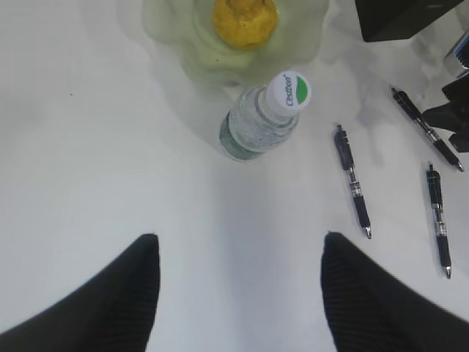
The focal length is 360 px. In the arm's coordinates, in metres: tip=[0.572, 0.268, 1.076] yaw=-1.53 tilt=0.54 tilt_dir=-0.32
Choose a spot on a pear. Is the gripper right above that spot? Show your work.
Pear: pixel (244, 18)
Where the gripper would land: (183, 226)
Error right in the picture ≈ 0.055 m
Error up in the picture ≈ 0.225 m
Picture right, in the arm's axes = (cos(yaw), sin(yaw)) = (cos(-1.53), sin(-1.53)) = (0.041, -0.999)
Picture up, in the arm's axes = (-sin(yaw), cos(yaw)) = (0.999, 0.041)
Move = error right × picture right + error up × picture up = 0.055 × (0.041, -0.999) + 0.225 × (0.999, 0.041) = (0.227, -0.046) m
Goal = tip + move = (0.572, 0.268) + (0.227, -0.046) = (0.799, 0.222) m
Length of the move = √(0.227² + (-0.046)²) = 0.232 m
Lined up (within 0.02 m)? 0.232 ≥ 0.02, so no
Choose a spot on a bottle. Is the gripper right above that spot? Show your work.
Bottle: pixel (264, 121)
Where the gripper would land: (183, 226)
Error right in the picture ≈ 0.054 m
Error up in the picture ≈ 0.091 m
Picture right, in the arm's axes = (cos(yaw), sin(yaw)) = (cos(-1.53), sin(-1.53)) = (0.041, -0.999)
Picture up, in the arm's axes = (-sin(yaw), cos(yaw)) = (0.999, 0.041)
Move = error right × picture right + error up × picture up = 0.054 × (0.041, -0.999) + 0.091 × (0.999, 0.041) = (0.093, -0.050) m
Goal = tip + move = (0.572, 0.268) + (0.093, -0.050) = (0.665, 0.218) m
Length of the move = √(0.093² + (-0.050)²) = 0.106 m
Lined up (within 0.02 m)? 0.106 ≥ 0.02, so no
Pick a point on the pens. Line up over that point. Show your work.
Pens: pixel (352, 180)
Where the gripper would land: (183, 226)
Error right in the picture ≈ 0.209 m
Error up in the picture ≈ 0.059 m
Picture right, in the arm's axes = (cos(yaw), sin(yaw)) = (cos(-1.53), sin(-1.53)) = (0.041, -0.999)
Picture up, in the arm's axes = (-sin(yaw), cos(yaw)) = (0.999, 0.041)
Move = error right × picture right + error up × picture up = 0.209 × (0.041, -0.999) + 0.059 × (0.999, 0.041) = (0.068, -0.206) m
Goal = tip + move = (0.572, 0.268) + (0.068, -0.206) = (0.640, 0.062) m
Length of the move = √(0.068² + (-0.206)²) = 0.217 m
Lined up before moving (within 0.02 m)? 0.217 ≥ 0.02, so no
